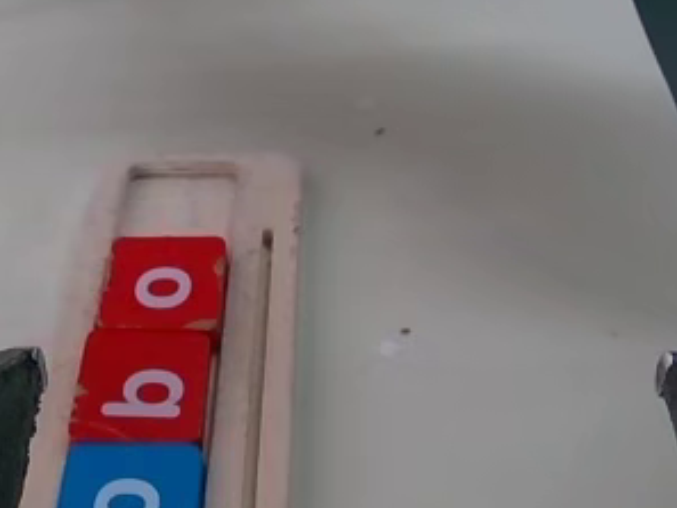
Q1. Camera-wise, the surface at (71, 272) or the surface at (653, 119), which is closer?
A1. the surface at (71, 272)

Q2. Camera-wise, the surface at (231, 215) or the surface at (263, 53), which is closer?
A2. the surface at (231, 215)

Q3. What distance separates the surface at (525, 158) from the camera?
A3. approximately 270 mm

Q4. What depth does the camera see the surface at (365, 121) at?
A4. approximately 279 mm

